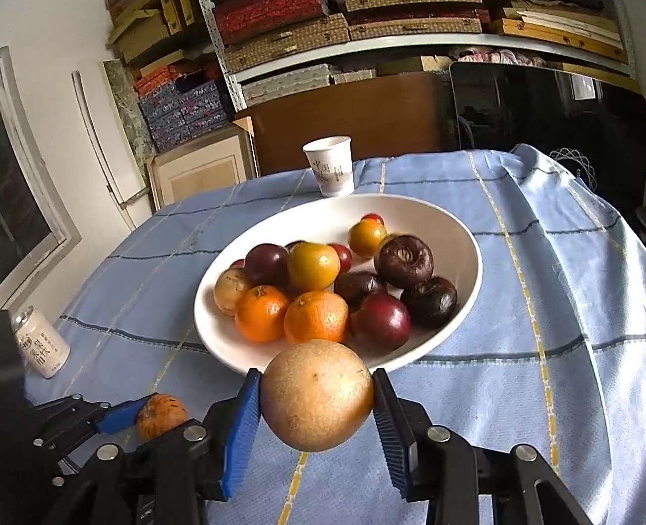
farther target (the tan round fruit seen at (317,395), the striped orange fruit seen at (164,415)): The striped orange fruit
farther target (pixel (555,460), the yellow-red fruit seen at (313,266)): The yellow-red fruit seen at (313,266)
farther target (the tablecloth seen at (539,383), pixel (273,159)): Pixel (273,159)
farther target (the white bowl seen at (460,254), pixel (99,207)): Pixel (99,207)
